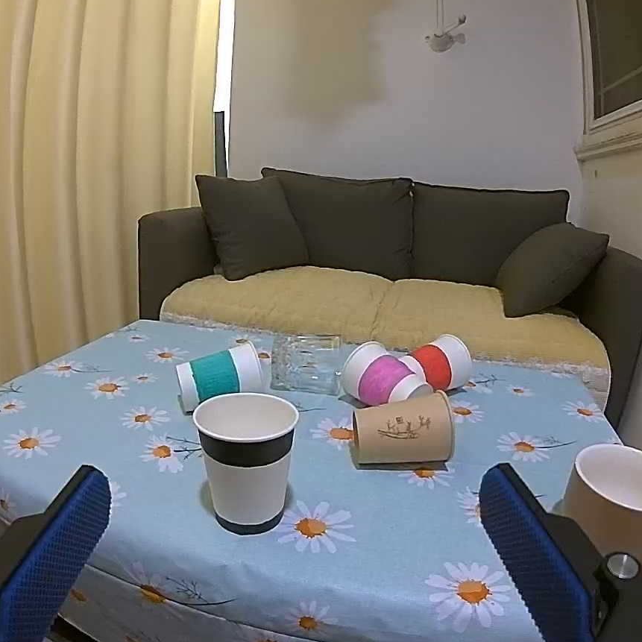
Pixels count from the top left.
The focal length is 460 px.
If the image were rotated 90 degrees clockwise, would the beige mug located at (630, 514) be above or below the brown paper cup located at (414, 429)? below
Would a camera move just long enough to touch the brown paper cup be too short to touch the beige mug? no
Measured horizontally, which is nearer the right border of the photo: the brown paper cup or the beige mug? the beige mug
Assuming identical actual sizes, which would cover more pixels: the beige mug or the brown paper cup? the beige mug
